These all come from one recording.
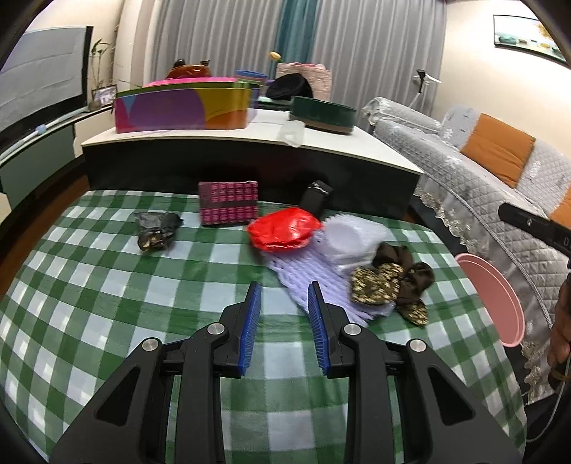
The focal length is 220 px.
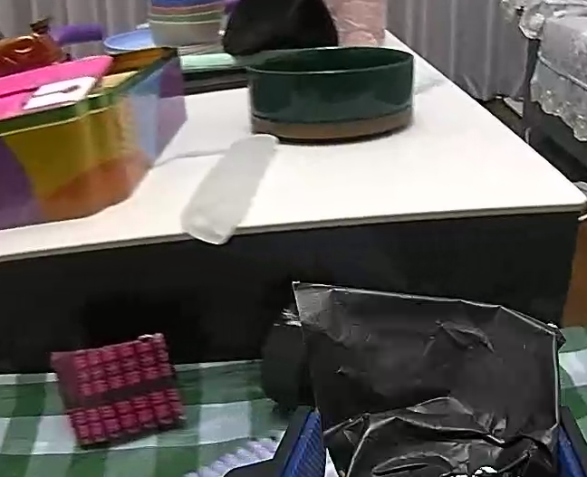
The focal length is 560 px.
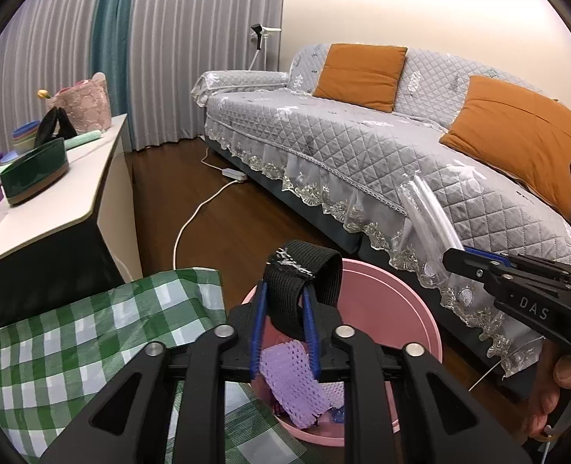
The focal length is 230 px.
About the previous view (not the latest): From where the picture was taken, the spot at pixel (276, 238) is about 31.7 cm away.
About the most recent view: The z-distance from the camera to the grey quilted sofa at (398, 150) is 42.9 cm.
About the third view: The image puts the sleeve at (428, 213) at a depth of 16.4 cm.
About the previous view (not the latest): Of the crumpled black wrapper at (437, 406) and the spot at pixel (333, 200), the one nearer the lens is the crumpled black wrapper at (437, 406).
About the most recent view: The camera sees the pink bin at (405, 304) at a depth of 28.3 cm.
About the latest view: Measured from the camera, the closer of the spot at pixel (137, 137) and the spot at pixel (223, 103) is the spot at pixel (223, 103).
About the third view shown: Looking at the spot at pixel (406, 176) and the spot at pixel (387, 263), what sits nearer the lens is the spot at pixel (406, 176).
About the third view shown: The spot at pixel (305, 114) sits 62.5 cm from the camera.
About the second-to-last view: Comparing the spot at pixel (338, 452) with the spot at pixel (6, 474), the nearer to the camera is the spot at pixel (338, 452).
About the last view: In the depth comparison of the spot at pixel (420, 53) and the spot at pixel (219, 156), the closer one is the spot at pixel (420, 53).
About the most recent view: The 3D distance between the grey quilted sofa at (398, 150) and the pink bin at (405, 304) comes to 32.0 cm.
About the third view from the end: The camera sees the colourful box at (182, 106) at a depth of 25.9 cm.
